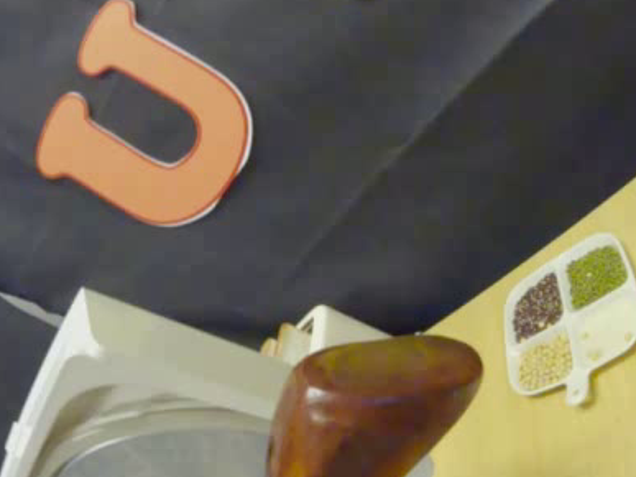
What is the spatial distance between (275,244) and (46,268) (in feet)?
1.346

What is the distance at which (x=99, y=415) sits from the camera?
19.1 cm

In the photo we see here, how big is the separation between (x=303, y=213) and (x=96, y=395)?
527mm

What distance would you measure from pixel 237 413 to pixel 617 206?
505 millimetres

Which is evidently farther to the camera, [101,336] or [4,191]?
[4,191]

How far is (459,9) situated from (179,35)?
332 millimetres

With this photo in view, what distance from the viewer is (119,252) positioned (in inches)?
30.49

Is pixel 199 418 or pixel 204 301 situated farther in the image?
pixel 204 301

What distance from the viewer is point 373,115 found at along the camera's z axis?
60.8cm

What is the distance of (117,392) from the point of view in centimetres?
18.3

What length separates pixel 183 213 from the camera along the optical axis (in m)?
0.725

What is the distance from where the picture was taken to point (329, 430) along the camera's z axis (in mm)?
77

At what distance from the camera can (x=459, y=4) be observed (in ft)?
1.693

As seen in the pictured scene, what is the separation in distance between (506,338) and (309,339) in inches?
8.74

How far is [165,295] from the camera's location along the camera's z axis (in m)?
0.806

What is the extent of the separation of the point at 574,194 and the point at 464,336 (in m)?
0.246

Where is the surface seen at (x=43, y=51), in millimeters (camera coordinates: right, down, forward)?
(-379, -303, 625)

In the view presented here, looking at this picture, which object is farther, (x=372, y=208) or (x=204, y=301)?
(x=204, y=301)

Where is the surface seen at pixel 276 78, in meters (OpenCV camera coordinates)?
(-0.048, -0.218, 0.607)

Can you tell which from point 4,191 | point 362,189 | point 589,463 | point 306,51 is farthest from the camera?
point 4,191

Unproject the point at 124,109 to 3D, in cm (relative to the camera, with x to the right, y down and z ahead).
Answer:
(-25.8, -20.0, 65.8)

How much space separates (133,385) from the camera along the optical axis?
0.178 meters

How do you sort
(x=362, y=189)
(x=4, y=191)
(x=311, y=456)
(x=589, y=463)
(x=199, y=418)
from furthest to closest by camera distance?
1. (x=4, y=191)
2. (x=362, y=189)
3. (x=589, y=463)
4. (x=199, y=418)
5. (x=311, y=456)
